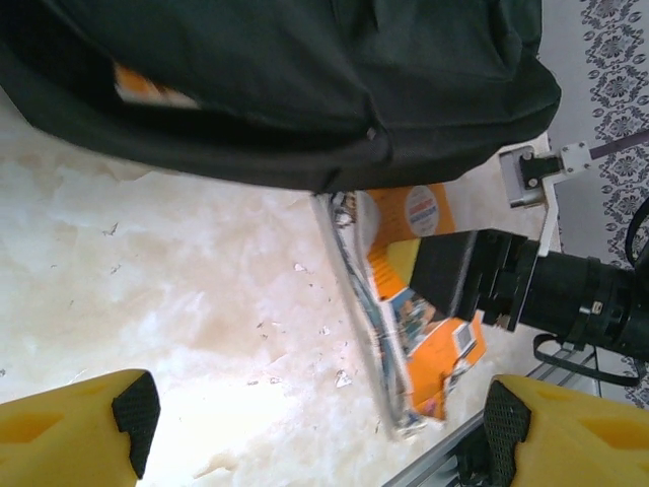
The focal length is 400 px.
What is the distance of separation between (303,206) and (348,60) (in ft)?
0.39

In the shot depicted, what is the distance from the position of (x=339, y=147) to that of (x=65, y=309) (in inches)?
6.40

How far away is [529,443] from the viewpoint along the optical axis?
0.08 m

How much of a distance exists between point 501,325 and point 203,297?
0.630ft

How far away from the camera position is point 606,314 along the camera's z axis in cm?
24.4

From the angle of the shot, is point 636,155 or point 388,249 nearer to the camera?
point 388,249

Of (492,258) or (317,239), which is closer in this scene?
(492,258)

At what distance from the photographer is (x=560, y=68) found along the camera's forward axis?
25.23 inches

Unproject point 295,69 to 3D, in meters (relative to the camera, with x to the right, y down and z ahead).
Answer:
(-0.011, -0.084, 0.188)

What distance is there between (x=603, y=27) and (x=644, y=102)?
13.1cm

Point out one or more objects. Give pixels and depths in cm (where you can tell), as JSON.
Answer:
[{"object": "orange strip", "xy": [142, 86]}, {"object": "black backpack", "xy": [304, 81], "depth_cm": 19.2}]

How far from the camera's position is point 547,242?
258 mm

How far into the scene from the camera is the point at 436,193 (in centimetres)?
39.2

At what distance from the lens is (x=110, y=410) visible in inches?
2.96

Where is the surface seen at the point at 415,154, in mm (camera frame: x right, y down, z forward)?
(57, -54, 232)

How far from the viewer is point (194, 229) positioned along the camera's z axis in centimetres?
24.5

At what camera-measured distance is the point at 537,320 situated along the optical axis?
0.26m

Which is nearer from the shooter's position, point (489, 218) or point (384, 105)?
point (384, 105)
